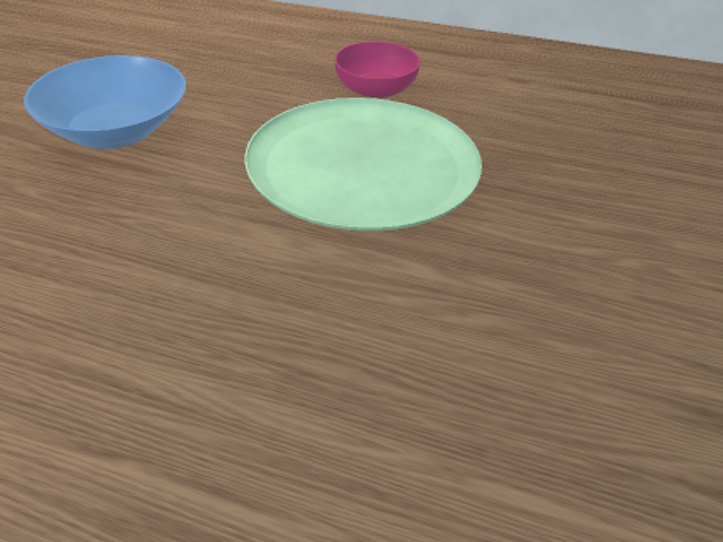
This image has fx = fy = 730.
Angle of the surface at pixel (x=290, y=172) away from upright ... 90 degrees
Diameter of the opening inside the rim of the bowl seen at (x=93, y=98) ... 5.6 inches
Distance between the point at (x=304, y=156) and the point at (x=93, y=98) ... 9.3 inches
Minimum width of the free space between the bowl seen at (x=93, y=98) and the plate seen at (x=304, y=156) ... 2.9 inches
